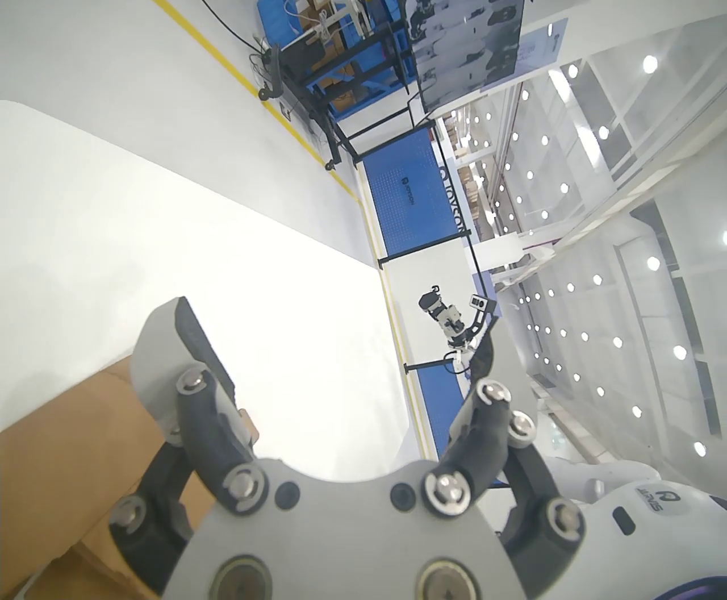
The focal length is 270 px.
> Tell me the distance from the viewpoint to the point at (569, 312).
19.6 feet
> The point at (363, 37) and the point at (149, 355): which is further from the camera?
The point at (363, 37)
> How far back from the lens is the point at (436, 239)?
11.1 feet
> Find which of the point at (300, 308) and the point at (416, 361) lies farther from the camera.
The point at (416, 361)
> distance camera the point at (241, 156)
4.8 feet
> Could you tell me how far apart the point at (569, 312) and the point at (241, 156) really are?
23.9 feet
